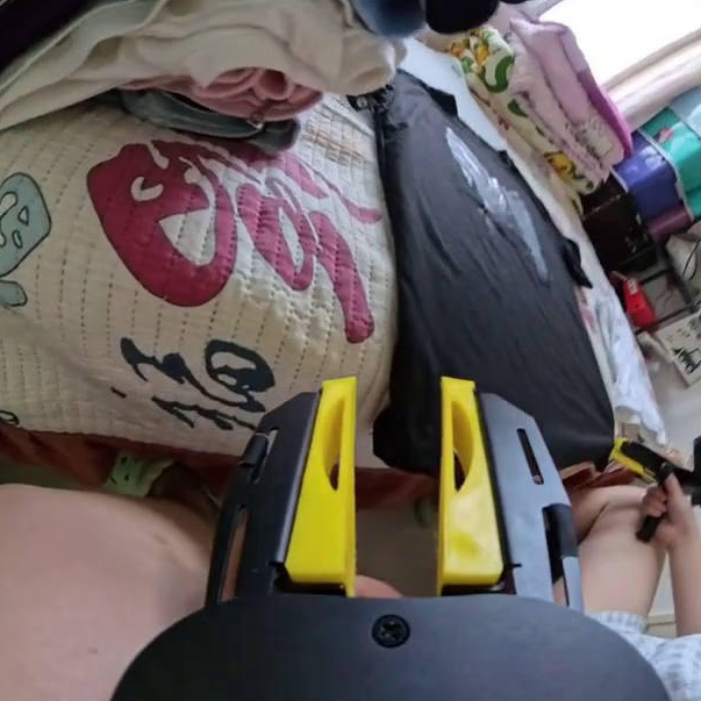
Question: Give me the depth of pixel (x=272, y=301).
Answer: The camera is 7.0 inches from pixel (x=272, y=301).

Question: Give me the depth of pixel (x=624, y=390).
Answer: The camera is 22.3 inches from pixel (x=624, y=390).

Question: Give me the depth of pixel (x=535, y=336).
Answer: The camera is 13.4 inches from pixel (x=535, y=336).

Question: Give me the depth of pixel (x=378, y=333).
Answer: The camera is 8.6 inches from pixel (x=378, y=333).

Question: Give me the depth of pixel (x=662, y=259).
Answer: The camera is 65.5 inches from pixel (x=662, y=259).

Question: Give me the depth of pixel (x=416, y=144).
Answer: The camera is 14.2 inches from pixel (x=416, y=144).

